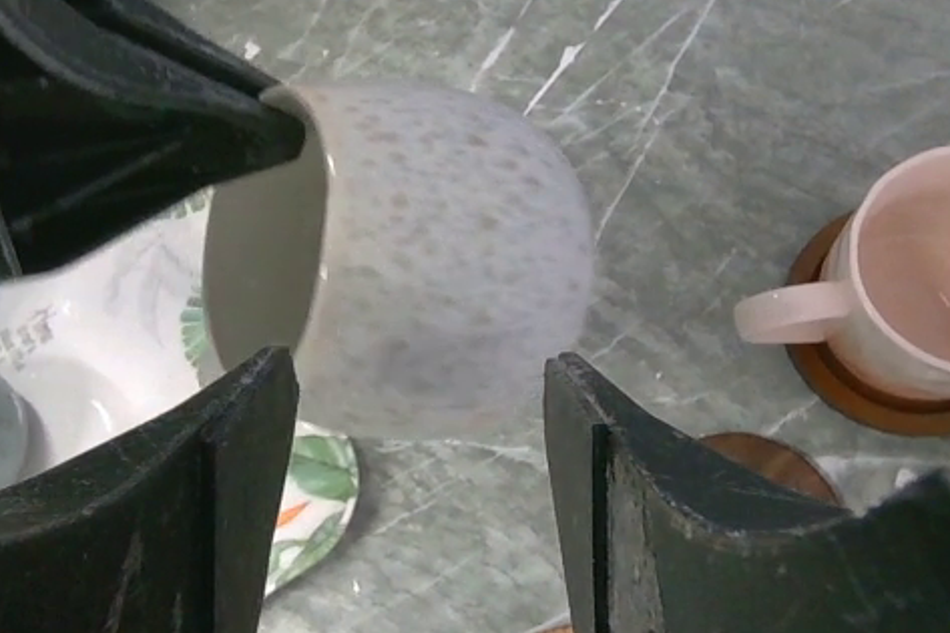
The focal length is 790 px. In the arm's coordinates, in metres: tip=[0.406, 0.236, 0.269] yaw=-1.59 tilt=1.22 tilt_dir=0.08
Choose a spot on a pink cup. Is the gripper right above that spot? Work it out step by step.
Pink cup: pixel (944, 296)
Going straight down, the gripper lands at: (476, 391)
Gap right in the image ≈ 0.171 m
Gap up in the image ≈ 0.072 m
Image right, in the arm's axes = (cos(yaw), sin(yaw)) = (cos(-1.59), sin(-1.59)) = (-0.019, -1.000)
Image up, in the arm's axes = (-sin(yaw), cos(yaw)) = (1.000, -0.019)
Move = gap right * image right + gap up * image up = 0.171 * (-0.019, -1.000) + 0.072 * (1.000, -0.019) = (0.069, -0.172) m
Goal = tip + move = (0.406, 0.236) + (0.069, -0.172) = (0.475, 0.064) m
Distance to move = sqrt(0.069^2 + (-0.172)^2) = 0.185 m
Lined up (within 0.02 m)? 0.185 >= 0.02, so no
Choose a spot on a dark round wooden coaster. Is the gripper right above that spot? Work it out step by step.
Dark round wooden coaster: pixel (748, 445)
Going straight down, the gripper lands at: (476, 391)
Gap right in the image ≈ 0.079 m
Gap up in the image ≈ 0.009 m (measured parallel to the ground, though from here the point appears below the landing spot)
Image right, in the arm's axes = (cos(yaw), sin(yaw)) = (cos(-1.59), sin(-1.59)) = (-0.019, -1.000)
Image up, in the arm's axes = (-sin(yaw), cos(yaw)) = (1.000, -0.019)
Move = gap right * image right + gap up * image up = 0.079 * (-0.019, -1.000) + 0.009 * (1.000, -0.019) = (0.007, -0.079) m
Goal = tip + move = (0.406, 0.236) + (0.007, -0.079) = (0.413, 0.157) m
Distance to move = sqrt(0.007^2 + (-0.079)^2) = 0.079 m
Lined up (within 0.02 m)? 0.079 >= 0.02, so no
